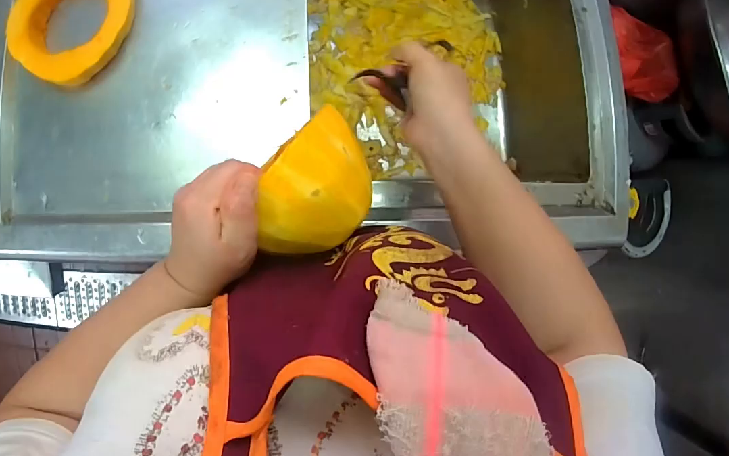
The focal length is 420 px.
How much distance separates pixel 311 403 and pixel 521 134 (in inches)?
22.95

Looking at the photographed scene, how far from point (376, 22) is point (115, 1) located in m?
0.408

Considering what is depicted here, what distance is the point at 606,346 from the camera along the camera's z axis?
10.17 inches

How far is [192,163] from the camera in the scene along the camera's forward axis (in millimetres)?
383

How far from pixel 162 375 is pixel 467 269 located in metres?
0.178

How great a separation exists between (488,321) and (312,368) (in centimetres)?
9.9

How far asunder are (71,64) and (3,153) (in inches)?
5.70

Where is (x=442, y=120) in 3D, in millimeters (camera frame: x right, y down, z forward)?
(62, -81, 311)

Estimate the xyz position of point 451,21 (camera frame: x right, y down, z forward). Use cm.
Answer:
(15.9, -33.7, 62.7)

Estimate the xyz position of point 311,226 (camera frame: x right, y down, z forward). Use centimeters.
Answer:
(-3.8, -0.1, 29.3)

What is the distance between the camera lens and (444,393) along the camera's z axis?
0.160 meters

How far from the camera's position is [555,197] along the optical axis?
46.7cm

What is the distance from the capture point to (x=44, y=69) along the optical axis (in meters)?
0.306

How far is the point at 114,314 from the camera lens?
26.3 cm

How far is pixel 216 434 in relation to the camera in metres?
0.159

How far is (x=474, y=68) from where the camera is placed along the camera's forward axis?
65.4 cm

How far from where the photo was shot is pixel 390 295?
195mm
